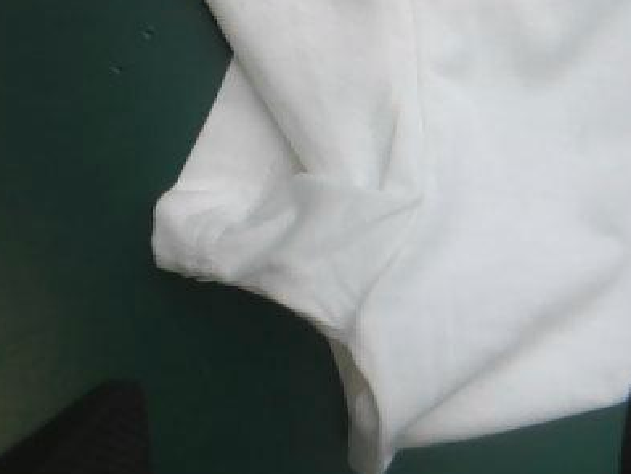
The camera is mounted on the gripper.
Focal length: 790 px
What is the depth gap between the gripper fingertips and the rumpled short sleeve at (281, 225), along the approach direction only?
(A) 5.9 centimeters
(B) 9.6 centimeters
(B)
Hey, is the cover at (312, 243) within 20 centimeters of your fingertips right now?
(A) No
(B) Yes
(B)
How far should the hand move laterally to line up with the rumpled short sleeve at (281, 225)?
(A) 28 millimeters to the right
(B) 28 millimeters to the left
(B)
